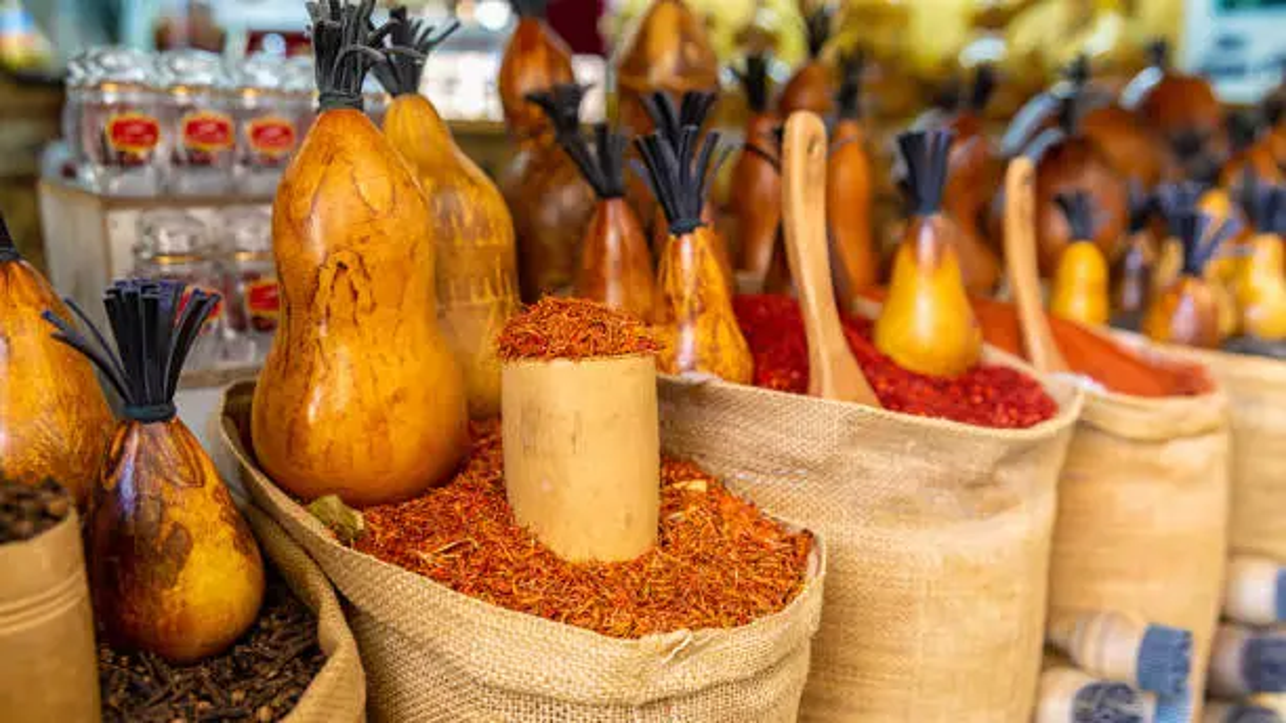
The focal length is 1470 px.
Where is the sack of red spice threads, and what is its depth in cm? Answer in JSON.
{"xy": [885, 375], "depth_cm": 113.5}
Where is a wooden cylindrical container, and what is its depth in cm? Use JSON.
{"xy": [583, 452], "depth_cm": 88.8}
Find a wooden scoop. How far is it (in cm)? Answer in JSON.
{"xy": [816, 263], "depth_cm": 107.1}
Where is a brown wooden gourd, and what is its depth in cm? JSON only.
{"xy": [454, 219], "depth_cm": 104.4}
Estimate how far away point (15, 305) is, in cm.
84.5
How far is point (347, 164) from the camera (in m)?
0.893
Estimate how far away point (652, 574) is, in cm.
89.7
